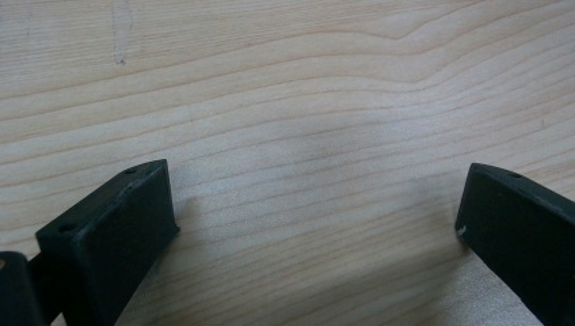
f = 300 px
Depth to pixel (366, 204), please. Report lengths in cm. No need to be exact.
10

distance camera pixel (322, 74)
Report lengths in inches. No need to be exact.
5

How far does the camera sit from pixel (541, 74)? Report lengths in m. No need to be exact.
0.12

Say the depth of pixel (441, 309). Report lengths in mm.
86

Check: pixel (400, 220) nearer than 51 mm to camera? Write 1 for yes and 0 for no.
0

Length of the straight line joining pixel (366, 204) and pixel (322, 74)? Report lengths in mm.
57

